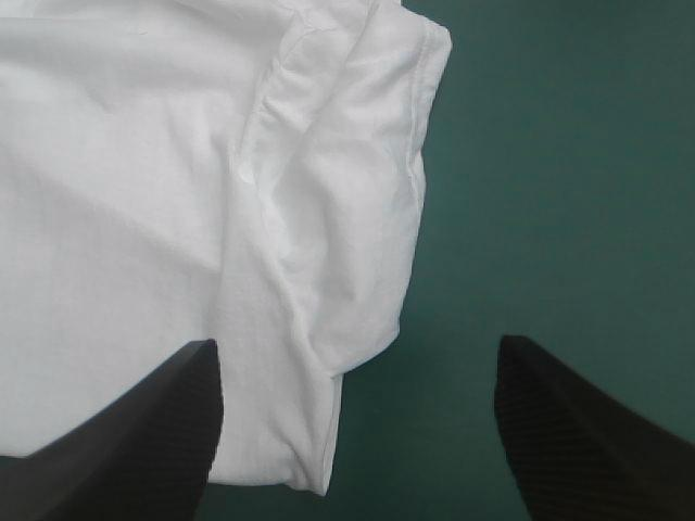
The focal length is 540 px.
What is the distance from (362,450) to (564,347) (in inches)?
4.67

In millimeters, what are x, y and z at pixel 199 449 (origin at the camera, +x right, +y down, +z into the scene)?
(-29, 43, 108)

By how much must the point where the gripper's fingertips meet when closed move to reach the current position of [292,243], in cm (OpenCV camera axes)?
(-3.0, -2.8, 16.1)

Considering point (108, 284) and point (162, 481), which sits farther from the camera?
point (108, 284)

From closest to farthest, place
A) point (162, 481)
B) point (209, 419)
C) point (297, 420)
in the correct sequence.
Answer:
point (162, 481) < point (209, 419) < point (297, 420)

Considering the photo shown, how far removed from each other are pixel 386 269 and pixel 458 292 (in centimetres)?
4.6

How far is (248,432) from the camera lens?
27.4cm

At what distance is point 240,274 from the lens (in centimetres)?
27.8

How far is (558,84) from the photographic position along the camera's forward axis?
0.305 meters

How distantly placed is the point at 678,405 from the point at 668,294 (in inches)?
2.22

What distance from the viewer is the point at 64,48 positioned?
1.008 feet

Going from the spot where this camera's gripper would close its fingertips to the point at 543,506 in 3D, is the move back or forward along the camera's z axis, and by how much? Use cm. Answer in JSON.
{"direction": "back", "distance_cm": 2.5}

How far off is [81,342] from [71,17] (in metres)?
0.185

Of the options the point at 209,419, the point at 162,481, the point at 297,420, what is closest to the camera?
the point at 162,481

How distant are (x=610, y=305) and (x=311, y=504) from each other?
0.187m

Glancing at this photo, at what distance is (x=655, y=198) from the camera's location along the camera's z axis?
0.294m

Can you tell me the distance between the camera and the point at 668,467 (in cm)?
7.0

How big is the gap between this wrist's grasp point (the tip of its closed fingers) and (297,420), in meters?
0.157

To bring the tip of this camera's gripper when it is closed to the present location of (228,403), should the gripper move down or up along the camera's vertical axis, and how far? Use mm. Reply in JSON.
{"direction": "down", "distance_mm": 55}

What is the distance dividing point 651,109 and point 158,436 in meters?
0.310

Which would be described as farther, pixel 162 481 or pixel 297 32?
pixel 297 32

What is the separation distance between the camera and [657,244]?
29.0 centimetres

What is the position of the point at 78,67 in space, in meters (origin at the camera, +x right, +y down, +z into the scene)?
(-0.151, -0.095, 0.306)

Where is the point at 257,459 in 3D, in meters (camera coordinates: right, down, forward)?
(-0.045, 0.113, 0.271)

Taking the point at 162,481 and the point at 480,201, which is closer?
the point at 162,481

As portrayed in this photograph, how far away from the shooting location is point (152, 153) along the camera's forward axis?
0.295 meters

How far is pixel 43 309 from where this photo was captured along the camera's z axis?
28.9 cm
